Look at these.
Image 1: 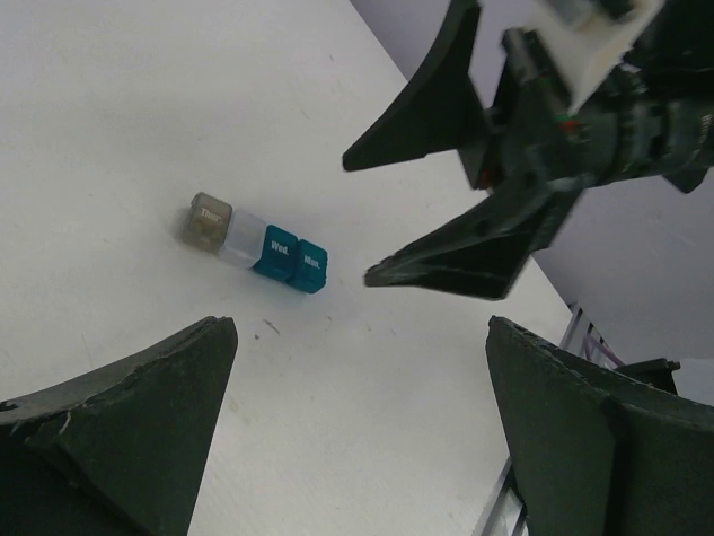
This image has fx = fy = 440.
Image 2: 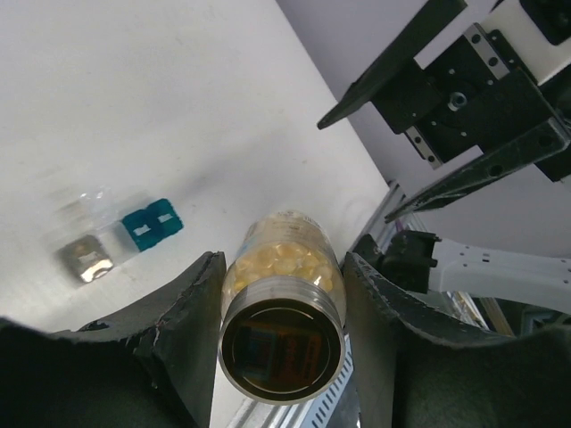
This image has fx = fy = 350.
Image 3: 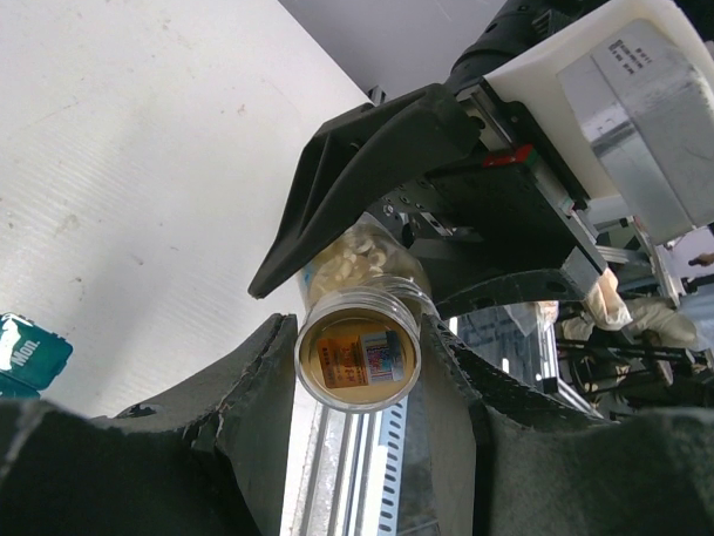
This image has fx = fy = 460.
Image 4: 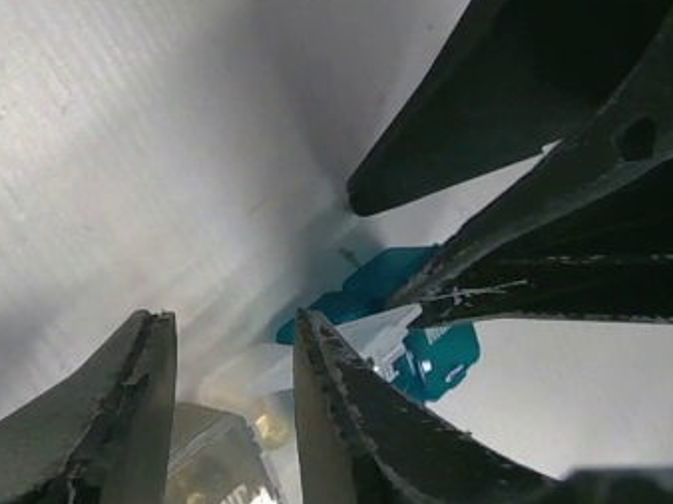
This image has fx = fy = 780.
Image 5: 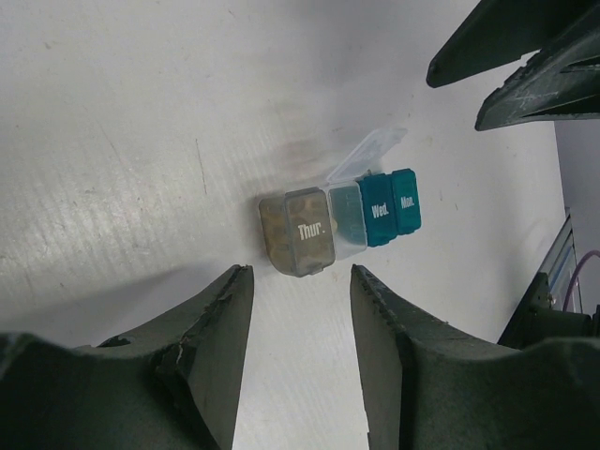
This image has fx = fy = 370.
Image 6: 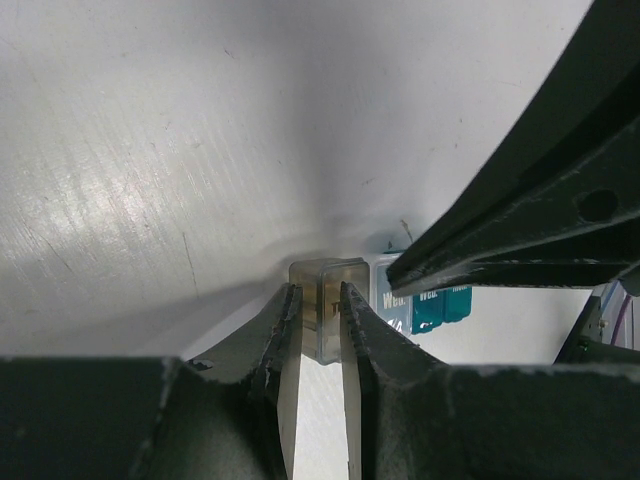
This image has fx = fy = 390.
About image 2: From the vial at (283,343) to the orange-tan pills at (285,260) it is 3.1 centimetres.
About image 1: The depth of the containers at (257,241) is 33.3 centimetres.
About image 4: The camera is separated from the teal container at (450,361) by 23.1 centimetres.
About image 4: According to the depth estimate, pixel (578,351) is 33.4 centimetres from the camera.
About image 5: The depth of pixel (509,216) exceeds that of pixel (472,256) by 7.2 centimetres.
